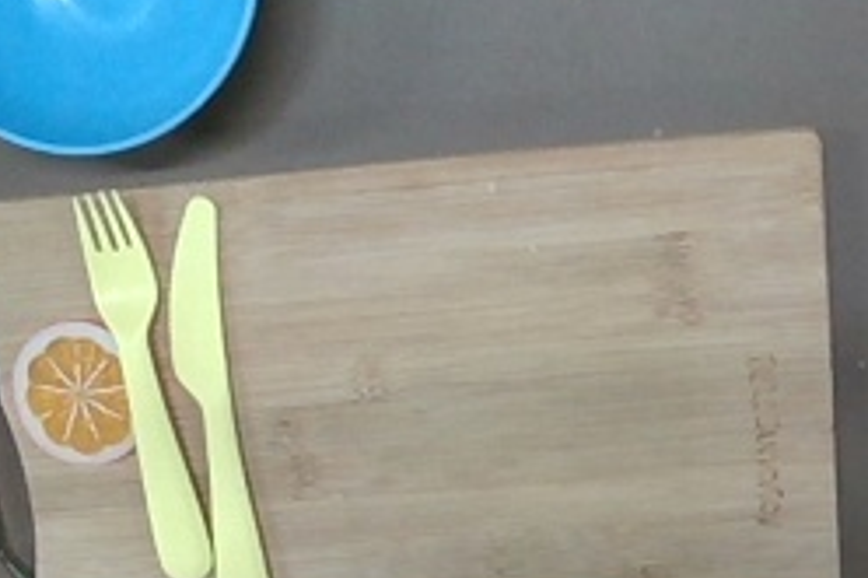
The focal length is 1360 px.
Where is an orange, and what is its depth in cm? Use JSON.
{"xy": [71, 401], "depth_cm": 54.2}
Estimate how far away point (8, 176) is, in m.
0.54
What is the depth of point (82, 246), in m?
0.53
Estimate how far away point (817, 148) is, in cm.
50.2
